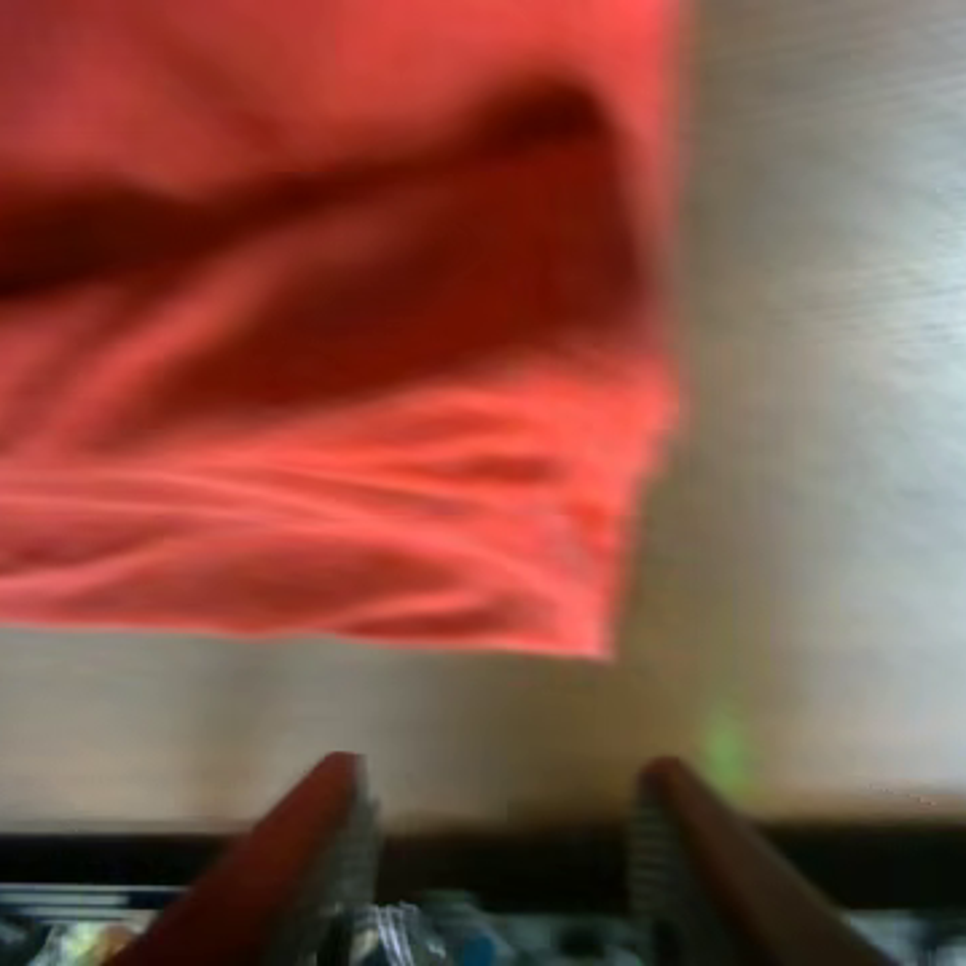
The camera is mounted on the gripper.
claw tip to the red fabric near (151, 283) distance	11.4 cm
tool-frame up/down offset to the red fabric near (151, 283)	3.8 cm up
